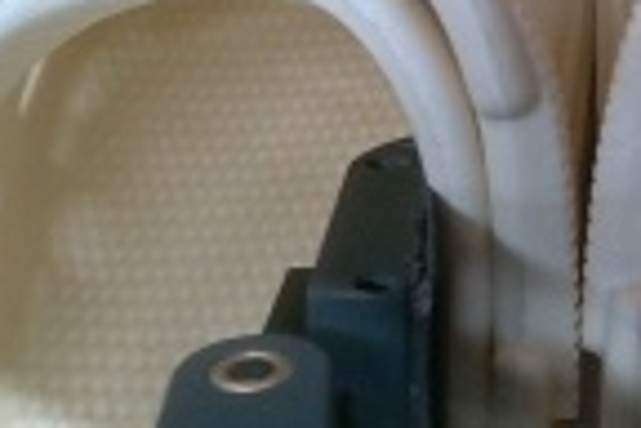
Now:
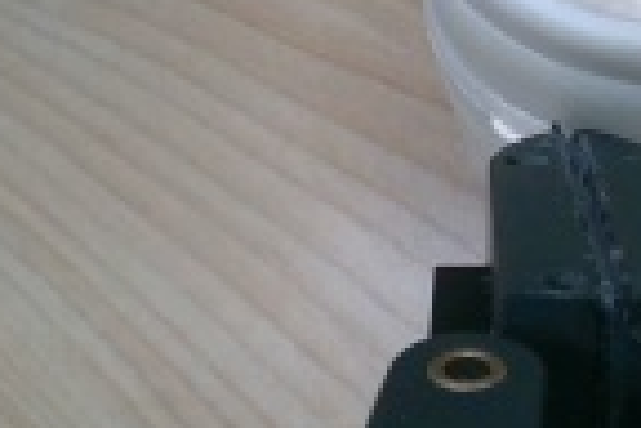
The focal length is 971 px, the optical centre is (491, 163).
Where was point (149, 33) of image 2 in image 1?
out of view
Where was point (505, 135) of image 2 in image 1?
out of view
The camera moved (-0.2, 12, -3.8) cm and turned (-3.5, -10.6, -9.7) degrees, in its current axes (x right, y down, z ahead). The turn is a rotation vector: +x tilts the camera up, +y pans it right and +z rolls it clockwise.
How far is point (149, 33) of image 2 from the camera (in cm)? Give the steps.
Match in image 1: out of view, so can't triangulate
Estimated depth ≈ 20.4 cm
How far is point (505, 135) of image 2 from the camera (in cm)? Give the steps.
Match in image 1: out of view, so can't triangulate
Estimated depth ≈ 11.0 cm
